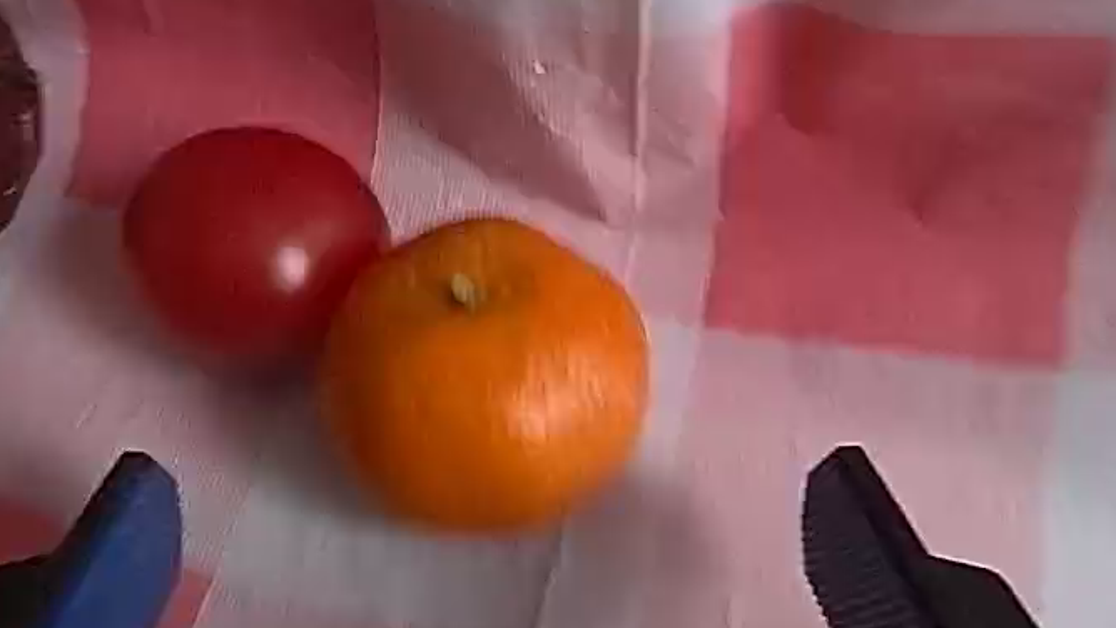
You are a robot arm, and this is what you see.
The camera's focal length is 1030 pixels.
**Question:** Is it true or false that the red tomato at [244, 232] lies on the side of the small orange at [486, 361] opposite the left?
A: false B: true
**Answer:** A

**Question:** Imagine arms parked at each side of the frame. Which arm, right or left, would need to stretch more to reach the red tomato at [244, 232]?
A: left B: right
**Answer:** B

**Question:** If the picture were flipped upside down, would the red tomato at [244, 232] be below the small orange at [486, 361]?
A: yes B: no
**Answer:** A

